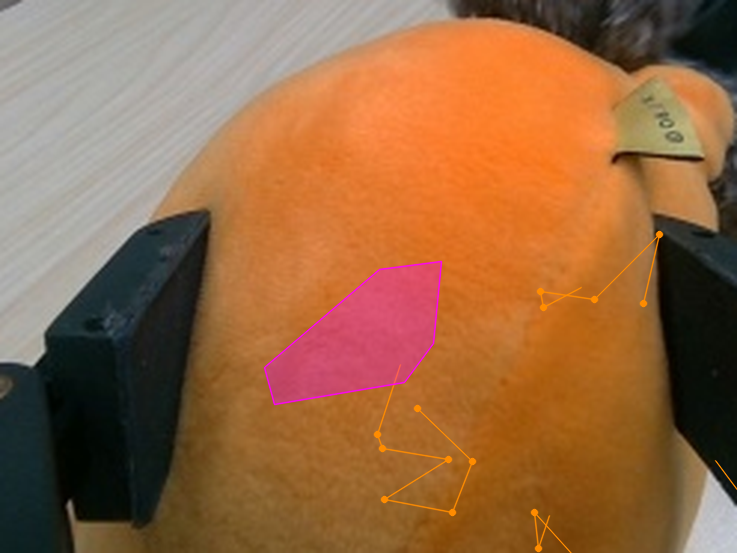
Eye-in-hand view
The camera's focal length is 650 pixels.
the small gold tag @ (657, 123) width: 1.0 cm
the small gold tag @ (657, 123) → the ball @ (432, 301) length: 4.1 cm
